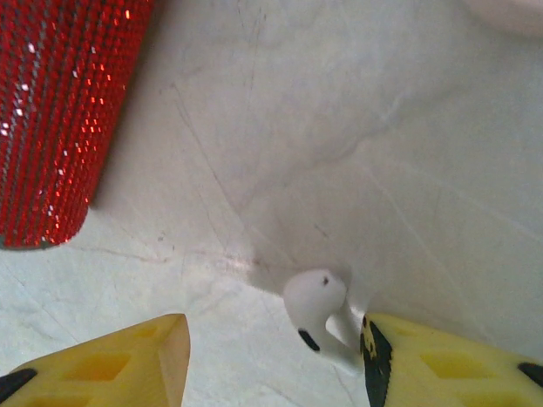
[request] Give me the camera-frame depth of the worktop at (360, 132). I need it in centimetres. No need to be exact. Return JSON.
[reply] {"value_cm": 8}
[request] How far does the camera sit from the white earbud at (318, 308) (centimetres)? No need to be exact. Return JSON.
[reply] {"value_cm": 9}
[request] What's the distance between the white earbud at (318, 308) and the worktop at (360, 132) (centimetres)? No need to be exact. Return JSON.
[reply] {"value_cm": 4}
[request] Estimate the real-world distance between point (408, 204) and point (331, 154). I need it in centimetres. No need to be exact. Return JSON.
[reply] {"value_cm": 2}
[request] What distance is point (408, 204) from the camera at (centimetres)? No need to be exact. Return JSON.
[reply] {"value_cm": 8}
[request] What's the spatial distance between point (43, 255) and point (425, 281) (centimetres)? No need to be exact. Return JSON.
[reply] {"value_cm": 15}
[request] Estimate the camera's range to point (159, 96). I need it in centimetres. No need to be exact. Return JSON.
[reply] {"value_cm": 10}
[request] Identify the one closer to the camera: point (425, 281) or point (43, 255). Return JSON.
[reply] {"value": "point (425, 281)"}
